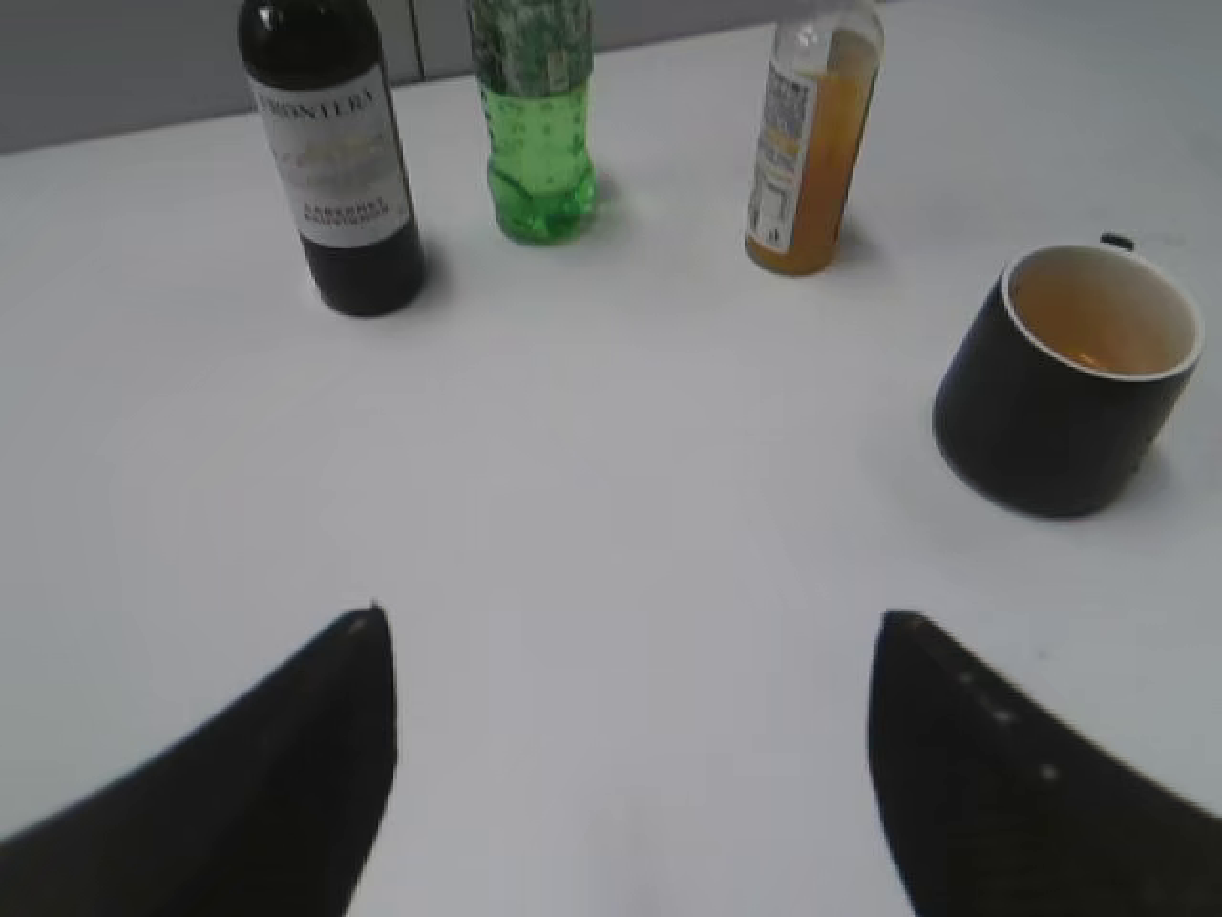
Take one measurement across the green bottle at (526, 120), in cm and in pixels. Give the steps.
Real size ≈ 5.6 cm
Edges: (488, 121), (586, 119)
Size in the image = √((586 − 488)² + (121 − 119)²) = 98 px
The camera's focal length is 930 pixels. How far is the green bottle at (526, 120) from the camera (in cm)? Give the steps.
Distance = focal length × real size / size in the image = 930 × 5.6 / 98 = 53.1 cm
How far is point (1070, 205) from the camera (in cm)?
59.9
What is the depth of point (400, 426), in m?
0.50
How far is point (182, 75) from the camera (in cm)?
66.3
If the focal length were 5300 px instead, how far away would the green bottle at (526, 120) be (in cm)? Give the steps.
Distance = focal length × real size / size in the image = 5300 × 5.6 / 98 = 302.9 cm
